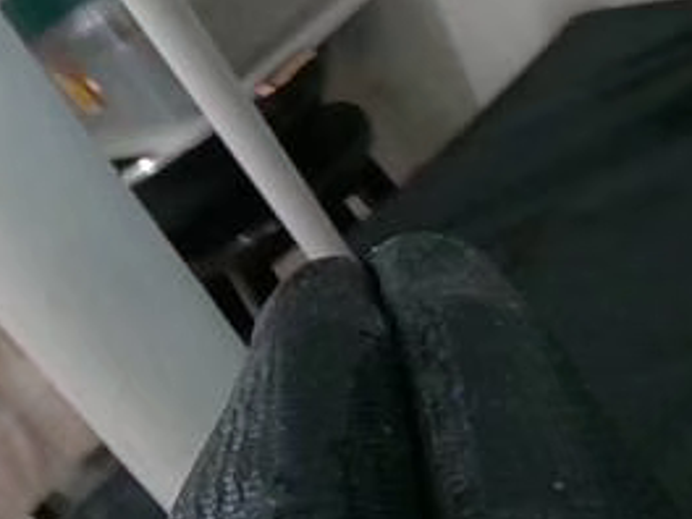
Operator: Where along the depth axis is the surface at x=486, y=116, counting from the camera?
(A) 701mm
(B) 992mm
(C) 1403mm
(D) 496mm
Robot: (B)
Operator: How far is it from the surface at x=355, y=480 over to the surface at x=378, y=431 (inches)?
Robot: 0.2in
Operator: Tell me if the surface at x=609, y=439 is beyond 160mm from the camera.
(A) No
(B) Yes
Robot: (A)
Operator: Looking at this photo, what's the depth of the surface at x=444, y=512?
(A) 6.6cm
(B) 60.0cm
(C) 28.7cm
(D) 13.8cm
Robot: (A)
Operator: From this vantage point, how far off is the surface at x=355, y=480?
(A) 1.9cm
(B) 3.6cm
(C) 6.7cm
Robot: (C)
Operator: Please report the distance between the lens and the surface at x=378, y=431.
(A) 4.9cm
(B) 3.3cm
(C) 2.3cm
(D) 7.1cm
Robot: (D)
